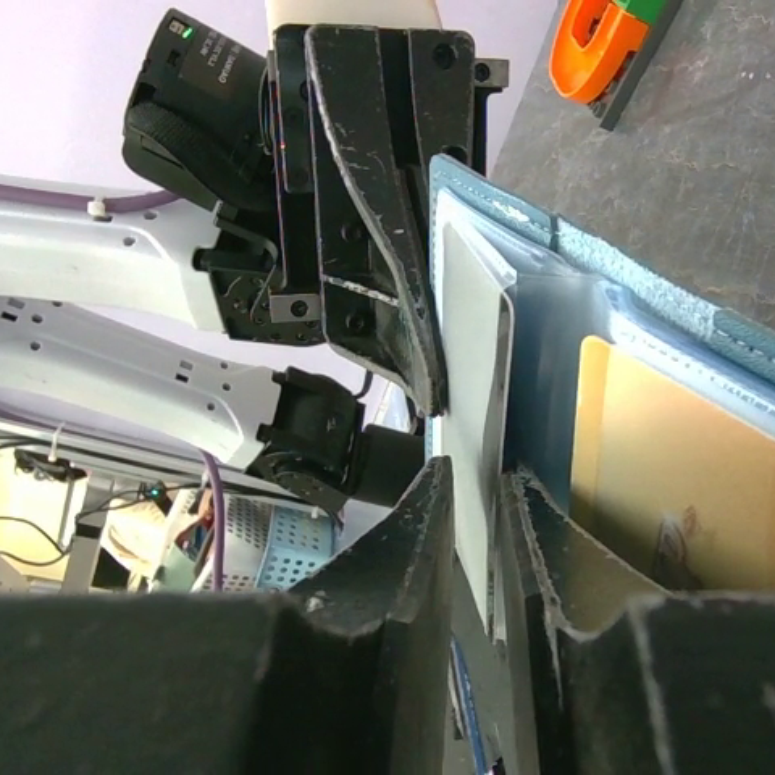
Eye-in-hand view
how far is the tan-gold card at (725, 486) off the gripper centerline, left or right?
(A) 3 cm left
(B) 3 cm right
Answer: (B) 3 cm right
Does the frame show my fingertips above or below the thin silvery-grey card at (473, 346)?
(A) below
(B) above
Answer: (A) below
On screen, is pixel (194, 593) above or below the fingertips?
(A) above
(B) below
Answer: (B) below
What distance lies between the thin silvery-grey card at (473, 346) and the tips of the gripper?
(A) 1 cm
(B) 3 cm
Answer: (B) 3 cm
